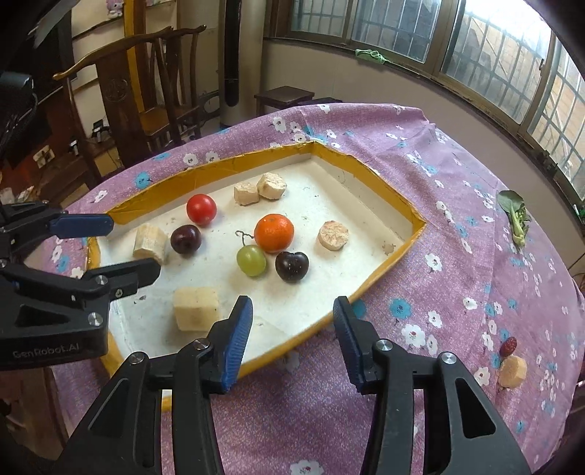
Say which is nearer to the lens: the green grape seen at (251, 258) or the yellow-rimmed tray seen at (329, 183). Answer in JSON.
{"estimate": "green grape"}
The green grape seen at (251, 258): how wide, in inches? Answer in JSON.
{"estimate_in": 0.9}
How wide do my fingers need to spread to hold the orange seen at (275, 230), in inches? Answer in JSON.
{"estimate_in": 1.3}
